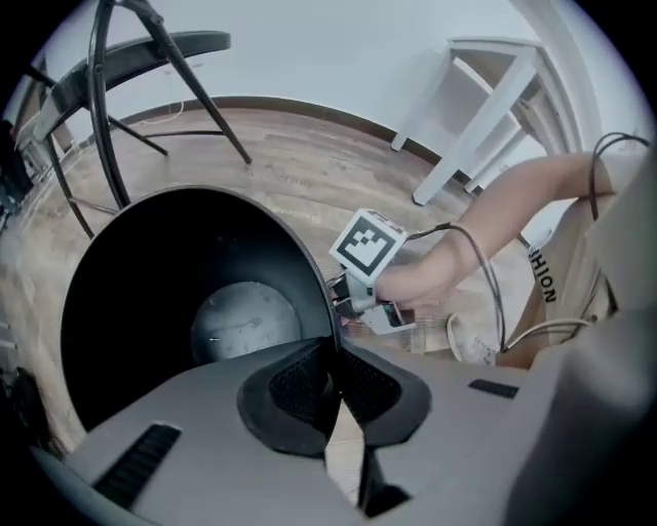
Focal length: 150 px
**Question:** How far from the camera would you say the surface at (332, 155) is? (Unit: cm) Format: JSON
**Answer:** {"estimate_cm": 58}

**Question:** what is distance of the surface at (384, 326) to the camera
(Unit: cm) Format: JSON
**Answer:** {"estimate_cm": 20}

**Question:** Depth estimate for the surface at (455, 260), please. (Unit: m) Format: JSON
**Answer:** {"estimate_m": 0.16}

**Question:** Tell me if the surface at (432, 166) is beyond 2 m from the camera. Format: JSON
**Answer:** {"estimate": false}

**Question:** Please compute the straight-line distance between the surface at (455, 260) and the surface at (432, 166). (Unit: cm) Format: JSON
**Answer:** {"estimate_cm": 115}

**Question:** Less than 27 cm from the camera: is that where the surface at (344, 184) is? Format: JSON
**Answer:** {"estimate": false}

